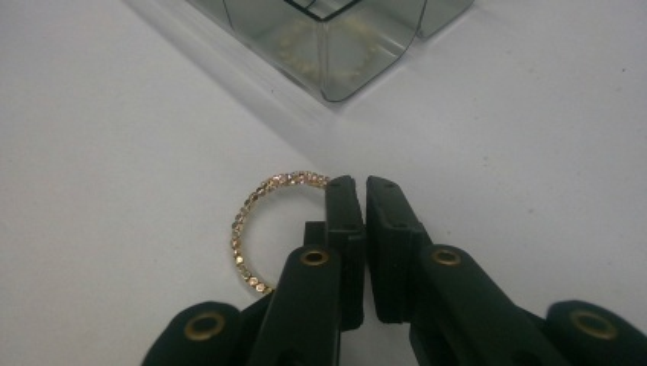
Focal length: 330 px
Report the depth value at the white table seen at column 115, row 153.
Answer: The camera is 0.133 metres from the white table seen at column 115, row 153.
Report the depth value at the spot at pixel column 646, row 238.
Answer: The camera is 0.114 metres from the spot at pixel column 646, row 238.
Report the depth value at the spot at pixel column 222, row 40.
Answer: The camera is 0.168 metres from the spot at pixel column 222, row 40.
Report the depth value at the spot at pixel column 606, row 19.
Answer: The camera is 0.176 metres from the spot at pixel column 606, row 19.
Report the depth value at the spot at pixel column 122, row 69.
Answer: The camera is 0.158 metres from the spot at pixel column 122, row 69.
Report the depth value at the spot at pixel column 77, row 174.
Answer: The camera is 0.128 metres from the spot at pixel column 77, row 174.
